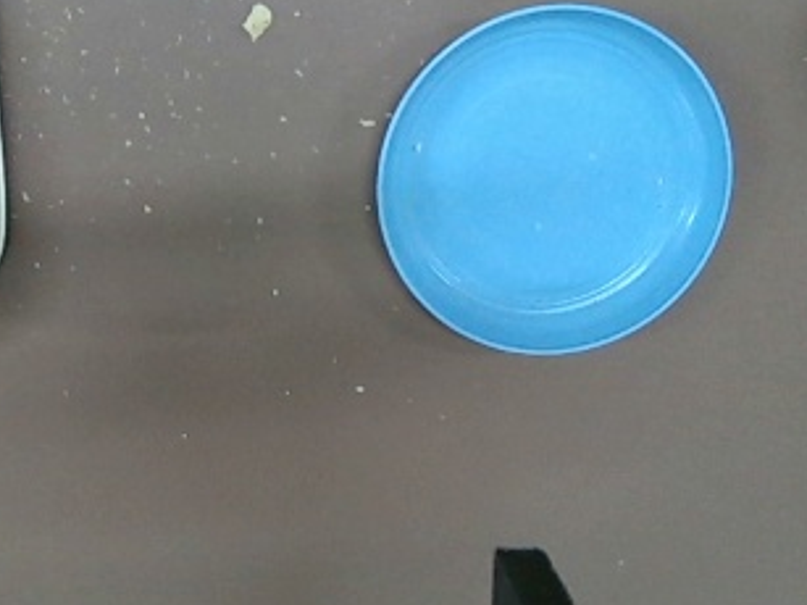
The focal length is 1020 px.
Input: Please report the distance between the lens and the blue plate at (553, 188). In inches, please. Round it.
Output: 23
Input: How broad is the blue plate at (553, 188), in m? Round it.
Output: 0.20
